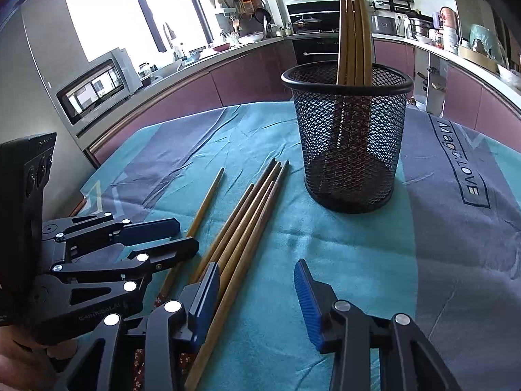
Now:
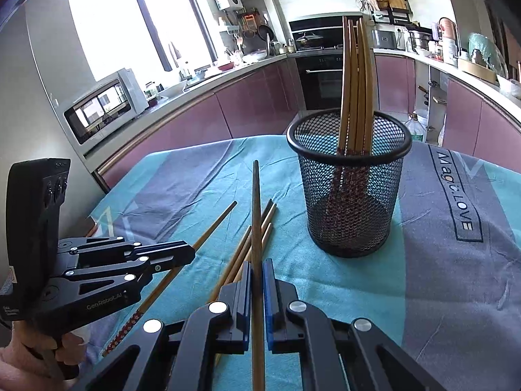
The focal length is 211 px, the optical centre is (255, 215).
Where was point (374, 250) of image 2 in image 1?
[377, 206]
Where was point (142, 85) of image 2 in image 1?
[135, 66]
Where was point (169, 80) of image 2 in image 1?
[163, 61]
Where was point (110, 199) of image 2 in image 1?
[101, 174]
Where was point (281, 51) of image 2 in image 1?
[278, 33]
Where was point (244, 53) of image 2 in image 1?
[240, 35]
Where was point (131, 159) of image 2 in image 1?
[123, 135]
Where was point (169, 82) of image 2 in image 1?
[163, 63]
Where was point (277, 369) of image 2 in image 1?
[271, 339]
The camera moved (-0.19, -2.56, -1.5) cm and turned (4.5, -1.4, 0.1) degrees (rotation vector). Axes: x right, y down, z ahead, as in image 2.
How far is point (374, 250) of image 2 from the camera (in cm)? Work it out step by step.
Same point in image 1: (377, 206)
Lens distortion: too large to triangulate
Depth ≈ 15.6 cm
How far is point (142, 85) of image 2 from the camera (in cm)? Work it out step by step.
Same point in image 1: (135, 66)
Lens distortion: too large to triangulate
Depth ≈ 116.5 cm
